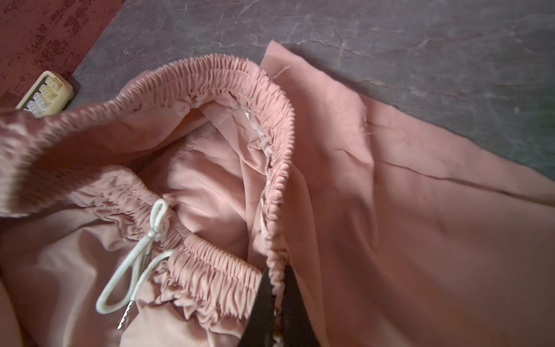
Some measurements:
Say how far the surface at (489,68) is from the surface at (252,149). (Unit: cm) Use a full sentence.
The vector from the surface at (489,68) to the surface at (252,149) has a length of 18.9 centimeters.
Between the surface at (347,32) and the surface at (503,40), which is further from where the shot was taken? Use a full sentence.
As for the surface at (503,40) and the surface at (347,32), the farther away is the surface at (347,32).
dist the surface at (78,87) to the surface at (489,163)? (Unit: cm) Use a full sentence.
Between the surface at (78,87) and the surface at (489,163), the distance is 62.3 centimeters.
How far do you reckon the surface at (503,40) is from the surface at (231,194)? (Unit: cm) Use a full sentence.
The 3D distance between the surface at (503,40) and the surface at (231,194) comes to 23.8 centimeters.
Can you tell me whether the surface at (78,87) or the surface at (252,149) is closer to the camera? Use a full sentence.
Looking at the surface at (78,87) and the surface at (252,149), what sits nearer the lens is the surface at (252,149).
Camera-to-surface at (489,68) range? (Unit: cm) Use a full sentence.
The surface at (489,68) lies at roughly 14.5 centimeters from the camera.
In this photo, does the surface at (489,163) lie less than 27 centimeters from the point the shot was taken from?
Yes
